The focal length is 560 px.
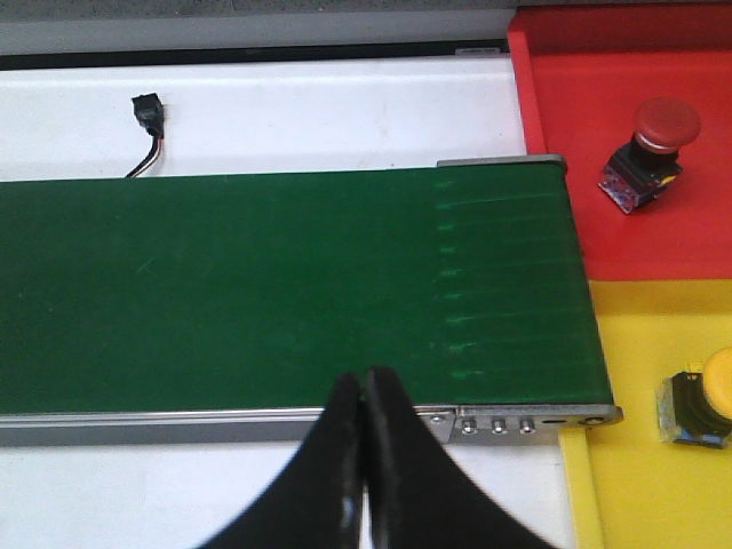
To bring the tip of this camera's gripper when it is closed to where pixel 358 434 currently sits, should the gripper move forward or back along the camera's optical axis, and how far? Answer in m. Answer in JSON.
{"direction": "back", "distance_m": 0.029}

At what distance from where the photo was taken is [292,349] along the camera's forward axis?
298 millimetres

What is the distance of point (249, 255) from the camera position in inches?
12.87

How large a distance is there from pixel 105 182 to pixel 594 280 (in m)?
0.310

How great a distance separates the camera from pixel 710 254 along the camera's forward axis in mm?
383

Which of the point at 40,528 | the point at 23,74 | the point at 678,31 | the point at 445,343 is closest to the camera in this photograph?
the point at 445,343

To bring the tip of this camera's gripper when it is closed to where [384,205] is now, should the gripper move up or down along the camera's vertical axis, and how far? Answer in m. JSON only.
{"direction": "up", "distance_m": 0.065}

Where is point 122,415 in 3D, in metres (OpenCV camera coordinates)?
(-0.121, 0.079, 0.288)

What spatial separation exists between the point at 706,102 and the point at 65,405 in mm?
493

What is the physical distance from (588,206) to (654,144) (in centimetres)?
7.0

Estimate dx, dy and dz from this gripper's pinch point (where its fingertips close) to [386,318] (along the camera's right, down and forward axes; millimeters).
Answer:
(10, -1, 187)

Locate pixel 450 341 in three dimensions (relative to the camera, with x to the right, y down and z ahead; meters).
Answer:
(0.046, 0.042, 0.296)

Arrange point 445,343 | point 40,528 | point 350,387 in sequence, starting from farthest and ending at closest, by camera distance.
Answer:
point 40,528 > point 445,343 > point 350,387

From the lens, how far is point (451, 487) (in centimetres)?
7.2

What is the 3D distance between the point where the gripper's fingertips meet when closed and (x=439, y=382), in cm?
17.5

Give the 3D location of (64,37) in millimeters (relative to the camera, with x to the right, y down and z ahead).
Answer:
(-259, -195, 495)

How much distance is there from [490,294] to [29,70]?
466 millimetres

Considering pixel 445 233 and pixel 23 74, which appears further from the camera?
pixel 23 74

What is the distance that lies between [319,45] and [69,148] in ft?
0.747

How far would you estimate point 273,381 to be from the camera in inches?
11.43

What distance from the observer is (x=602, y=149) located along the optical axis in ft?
1.418

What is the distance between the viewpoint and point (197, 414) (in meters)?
0.286

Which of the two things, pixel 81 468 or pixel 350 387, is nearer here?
pixel 350 387

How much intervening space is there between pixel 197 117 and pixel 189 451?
27.2 cm

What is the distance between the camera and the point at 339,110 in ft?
1.545

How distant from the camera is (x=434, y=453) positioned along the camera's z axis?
8.1 centimetres
